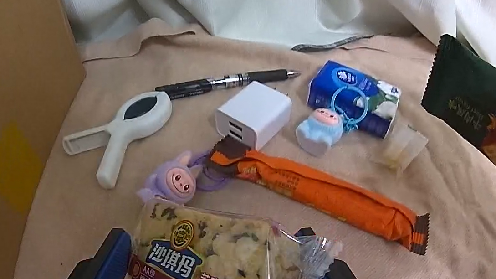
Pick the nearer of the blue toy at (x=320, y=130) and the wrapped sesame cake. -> The wrapped sesame cake is nearer the lens.
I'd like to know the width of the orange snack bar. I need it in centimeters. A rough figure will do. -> That'd be about 2 cm.
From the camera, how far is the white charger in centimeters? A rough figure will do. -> Maybe 18 cm.
